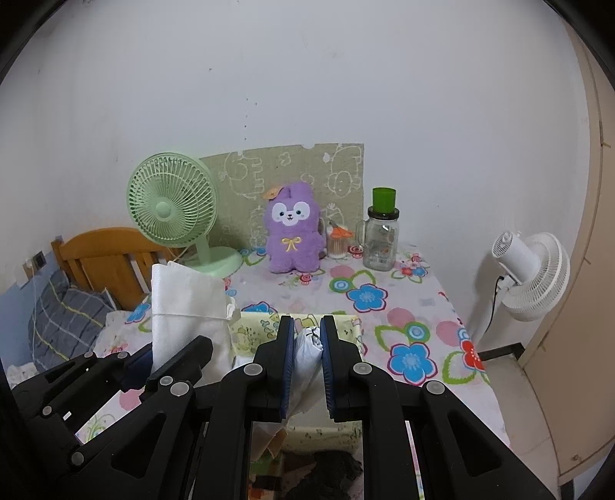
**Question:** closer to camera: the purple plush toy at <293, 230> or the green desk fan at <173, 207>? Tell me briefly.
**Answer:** The green desk fan is in front.

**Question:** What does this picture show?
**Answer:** A black gripper reaches toward a table with a flowery cover, where a green fan, a purple plush toy and a glass jar with a green lid stand near a pale wall.

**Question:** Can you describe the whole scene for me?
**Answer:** A table covered in a bright floral cloth stands against a plain pale wall, holding a light green fan, a purple plush toy and a clear jar with a green lid. A wooden headboard or chair back and a dark plaid fabric item are on the left, while a white fan and a beige door are on the right. Black gripper parts fill the bottom of the view, with some crumpled white material around them.

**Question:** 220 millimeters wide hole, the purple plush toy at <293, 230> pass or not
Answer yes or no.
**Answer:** yes

